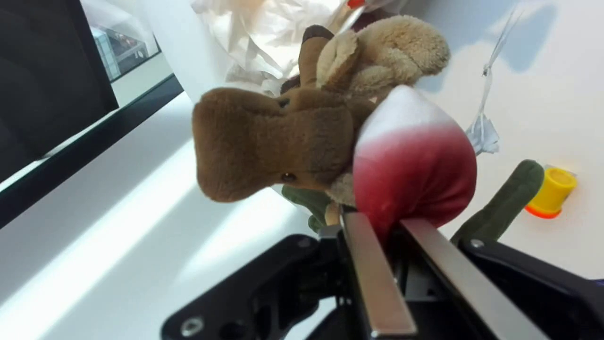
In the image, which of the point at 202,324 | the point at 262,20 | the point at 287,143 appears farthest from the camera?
the point at 262,20

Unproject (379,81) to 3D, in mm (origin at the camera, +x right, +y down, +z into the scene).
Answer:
(34, -41, 157)

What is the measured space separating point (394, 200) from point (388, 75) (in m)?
0.06

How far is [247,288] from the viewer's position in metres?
0.09

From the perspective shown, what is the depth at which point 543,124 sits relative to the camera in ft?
1.47

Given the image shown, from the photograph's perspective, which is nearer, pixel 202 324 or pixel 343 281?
pixel 202 324

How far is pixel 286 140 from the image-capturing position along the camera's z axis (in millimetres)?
151

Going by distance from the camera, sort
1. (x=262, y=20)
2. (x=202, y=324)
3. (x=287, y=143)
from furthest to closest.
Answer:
(x=262, y=20) > (x=287, y=143) > (x=202, y=324)

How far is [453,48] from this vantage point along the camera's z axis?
441 millimetres

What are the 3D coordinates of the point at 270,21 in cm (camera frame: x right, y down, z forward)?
(-3.8, -17.7, 40.6)

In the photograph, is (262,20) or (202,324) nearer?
(202,324)

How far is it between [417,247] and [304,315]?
0.04 metres

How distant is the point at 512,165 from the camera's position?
506 millimetres

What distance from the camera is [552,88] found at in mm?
415

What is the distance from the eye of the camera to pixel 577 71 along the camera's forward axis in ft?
1.27

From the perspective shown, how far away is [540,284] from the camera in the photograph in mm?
101

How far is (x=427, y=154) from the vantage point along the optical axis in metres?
0.13

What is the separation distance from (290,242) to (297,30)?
0.34 metres

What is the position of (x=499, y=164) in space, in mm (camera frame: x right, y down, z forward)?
(291, -12, 513)

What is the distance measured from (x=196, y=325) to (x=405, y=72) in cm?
12.9

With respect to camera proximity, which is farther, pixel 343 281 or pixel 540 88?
pixel 540 88

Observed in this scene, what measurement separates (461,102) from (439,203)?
1.291 ft

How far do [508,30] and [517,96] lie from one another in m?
0.09
